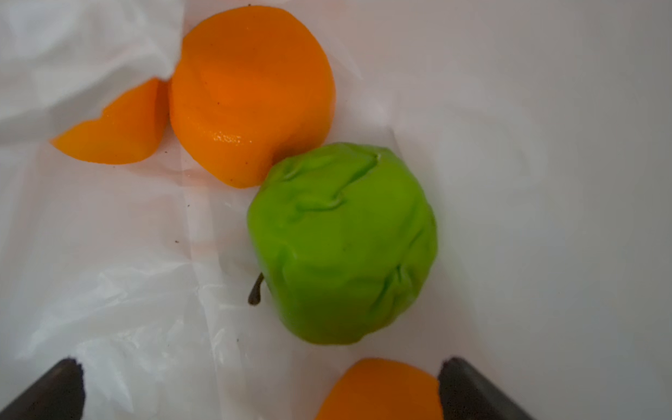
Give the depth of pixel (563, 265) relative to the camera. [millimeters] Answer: Depth: 188 mm.
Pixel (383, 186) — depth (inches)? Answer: Maybe 4.9 in.
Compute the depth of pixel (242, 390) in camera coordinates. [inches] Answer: Maybe 6.4 in.
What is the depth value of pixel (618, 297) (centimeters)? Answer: 18.8 cm, roughly.
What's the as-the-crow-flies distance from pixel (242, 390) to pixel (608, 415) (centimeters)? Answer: That's roughly 14.6 cm.
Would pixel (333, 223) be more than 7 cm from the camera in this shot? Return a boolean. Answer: True
